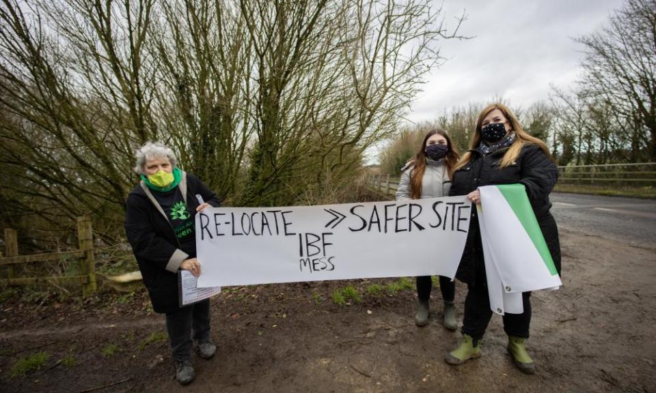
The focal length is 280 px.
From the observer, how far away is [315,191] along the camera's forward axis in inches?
231

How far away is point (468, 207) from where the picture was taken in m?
2.32

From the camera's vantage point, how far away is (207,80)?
499 cm

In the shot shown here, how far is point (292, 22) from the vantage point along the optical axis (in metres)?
4.45

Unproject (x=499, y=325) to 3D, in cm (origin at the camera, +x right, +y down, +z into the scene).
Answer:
(171, 129, 279)

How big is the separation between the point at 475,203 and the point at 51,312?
553 centimetres

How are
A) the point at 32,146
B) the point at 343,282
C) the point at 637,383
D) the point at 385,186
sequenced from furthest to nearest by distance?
the point at 385,186 > the point at 32,146 > the point at 343,282 > the point at 637,383

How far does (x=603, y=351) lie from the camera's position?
237 cm

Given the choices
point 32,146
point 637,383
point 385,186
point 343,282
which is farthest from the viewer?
point 385,186

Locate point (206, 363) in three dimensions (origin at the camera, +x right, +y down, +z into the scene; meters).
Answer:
(-1.06, 1.46, 2.45)

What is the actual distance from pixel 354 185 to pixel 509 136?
20.8 ft

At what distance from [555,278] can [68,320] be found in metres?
5.31

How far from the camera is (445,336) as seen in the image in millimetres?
2621

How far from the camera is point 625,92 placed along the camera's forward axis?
13633mm

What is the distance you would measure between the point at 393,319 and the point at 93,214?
6.14m

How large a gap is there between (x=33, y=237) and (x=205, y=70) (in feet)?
15.9

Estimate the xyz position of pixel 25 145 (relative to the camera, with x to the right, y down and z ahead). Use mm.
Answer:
(-5106, -860, 4715)

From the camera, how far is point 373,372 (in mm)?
2227

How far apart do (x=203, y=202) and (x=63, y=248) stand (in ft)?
17.3

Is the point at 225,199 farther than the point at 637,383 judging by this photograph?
Yes

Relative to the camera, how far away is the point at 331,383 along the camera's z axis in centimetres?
214

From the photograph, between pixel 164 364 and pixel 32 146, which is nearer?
pixel 164 364
